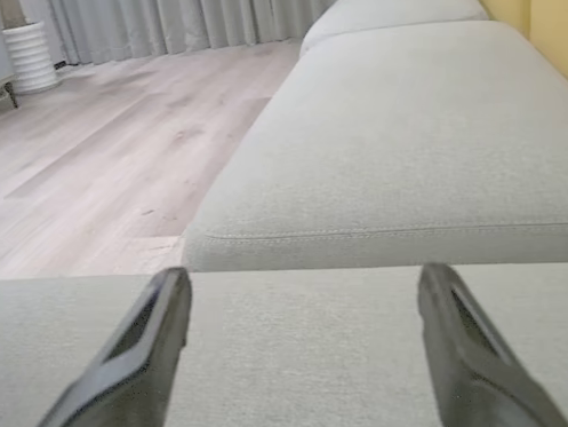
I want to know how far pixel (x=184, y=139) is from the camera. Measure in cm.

211.0 centimeters

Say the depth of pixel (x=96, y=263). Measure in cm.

134.9 centimeters

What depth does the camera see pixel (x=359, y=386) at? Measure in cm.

32.8 centimeters

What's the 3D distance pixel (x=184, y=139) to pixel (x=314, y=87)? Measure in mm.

1134 millimeters

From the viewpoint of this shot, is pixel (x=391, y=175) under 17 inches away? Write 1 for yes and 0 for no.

0

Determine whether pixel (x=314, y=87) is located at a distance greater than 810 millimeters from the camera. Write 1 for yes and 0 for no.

1

